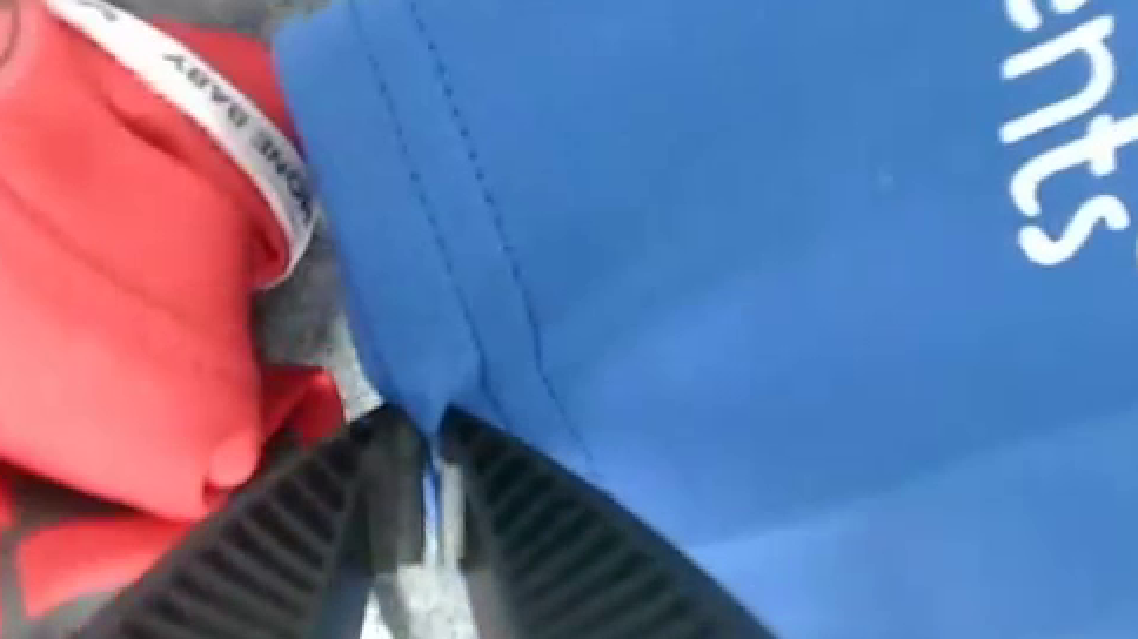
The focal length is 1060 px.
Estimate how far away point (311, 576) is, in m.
0.101
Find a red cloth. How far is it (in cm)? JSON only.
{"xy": [3, 254], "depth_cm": 11.3}
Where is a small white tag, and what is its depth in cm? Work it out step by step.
Position in the image: (154, 55)
Edge pixels: (110, 3), (310, 237)
Span in pixels = √((310 - 110)² + (237 - 3)²) = 308 px
Real span ≈ 3.7 cm
Distance = focal length × real span / span in pixels = 1060 × 3.7 / 308 = 12.7 cm
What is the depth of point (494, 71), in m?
0.129
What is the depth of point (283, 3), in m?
0.149
